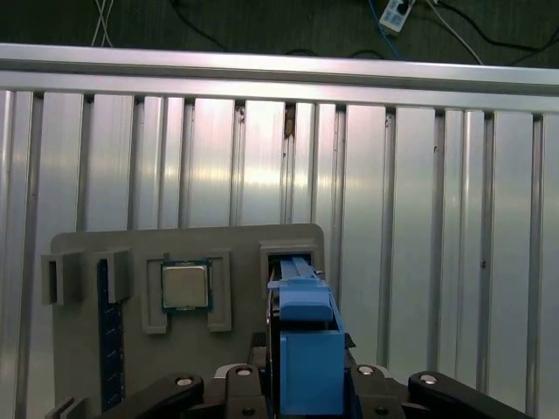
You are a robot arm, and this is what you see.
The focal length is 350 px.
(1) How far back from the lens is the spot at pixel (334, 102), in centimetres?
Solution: 27.5 cm.
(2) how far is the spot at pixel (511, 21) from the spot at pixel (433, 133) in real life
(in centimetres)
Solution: 123.3 cm.
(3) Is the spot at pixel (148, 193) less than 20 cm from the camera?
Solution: No.
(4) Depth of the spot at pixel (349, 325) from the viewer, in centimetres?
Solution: 26.9 cm.
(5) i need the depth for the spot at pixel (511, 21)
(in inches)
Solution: 45.1 in.
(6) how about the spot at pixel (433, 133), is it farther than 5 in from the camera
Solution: Yes.
